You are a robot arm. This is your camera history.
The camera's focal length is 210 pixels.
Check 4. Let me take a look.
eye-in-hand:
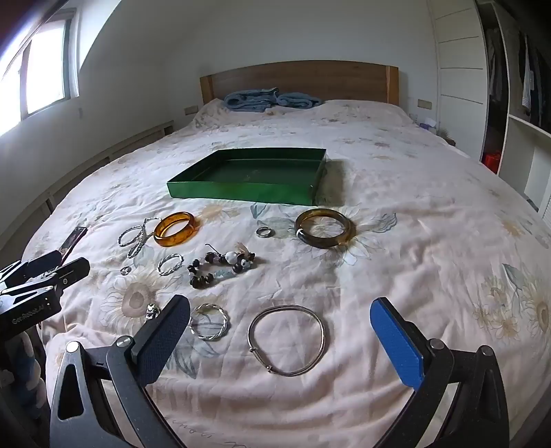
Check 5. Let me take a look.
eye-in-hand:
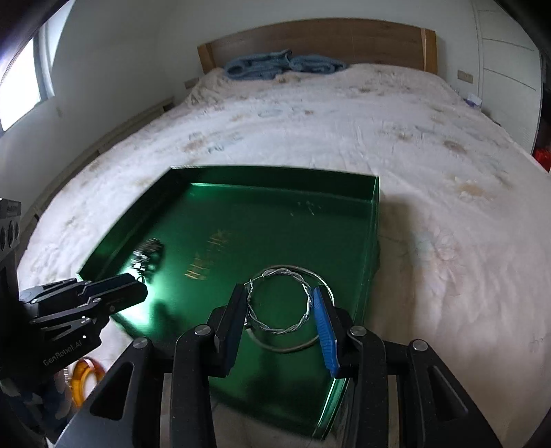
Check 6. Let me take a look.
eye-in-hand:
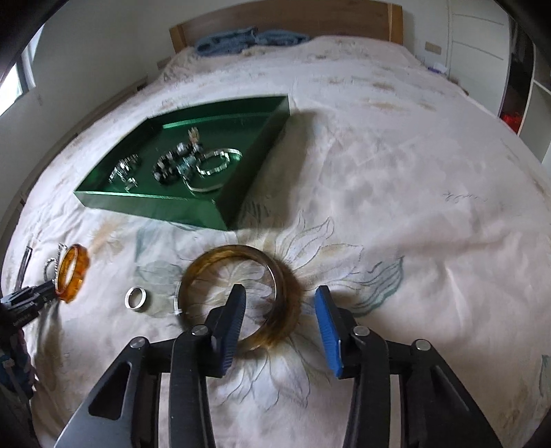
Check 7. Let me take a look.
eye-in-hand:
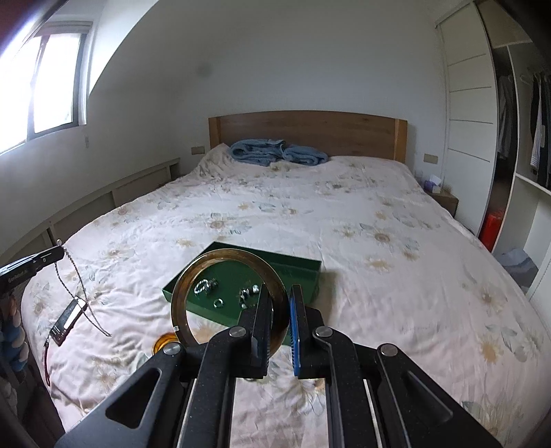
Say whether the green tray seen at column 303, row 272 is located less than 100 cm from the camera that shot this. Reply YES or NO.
YES
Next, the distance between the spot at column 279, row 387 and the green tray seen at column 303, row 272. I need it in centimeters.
approx 28.6 cm
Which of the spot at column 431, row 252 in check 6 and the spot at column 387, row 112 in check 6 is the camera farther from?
It's the spot at column 387, row 112 in check 6.
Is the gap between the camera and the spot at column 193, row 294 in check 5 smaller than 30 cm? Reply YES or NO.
YES
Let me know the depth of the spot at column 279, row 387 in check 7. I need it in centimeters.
25.7 cm.
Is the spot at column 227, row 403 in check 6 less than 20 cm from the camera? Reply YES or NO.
YES
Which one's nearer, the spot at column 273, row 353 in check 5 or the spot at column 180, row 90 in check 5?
Pretty sure it's the spot at column 273, row 353 in check 5.
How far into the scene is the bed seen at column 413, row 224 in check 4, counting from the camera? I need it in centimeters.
It's about 26.8 cm away.
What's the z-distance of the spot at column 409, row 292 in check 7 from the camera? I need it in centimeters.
I'd estimate 40.8 cm.
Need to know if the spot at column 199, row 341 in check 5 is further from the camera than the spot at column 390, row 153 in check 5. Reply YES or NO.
NO
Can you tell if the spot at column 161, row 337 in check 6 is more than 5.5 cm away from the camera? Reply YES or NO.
YES
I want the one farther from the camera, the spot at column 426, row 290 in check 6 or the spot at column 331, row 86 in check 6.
Looks like the spot at column 331, row 86 in check 6.
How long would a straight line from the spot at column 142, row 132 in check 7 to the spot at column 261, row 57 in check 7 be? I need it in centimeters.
Estimated: 130.6 cm.
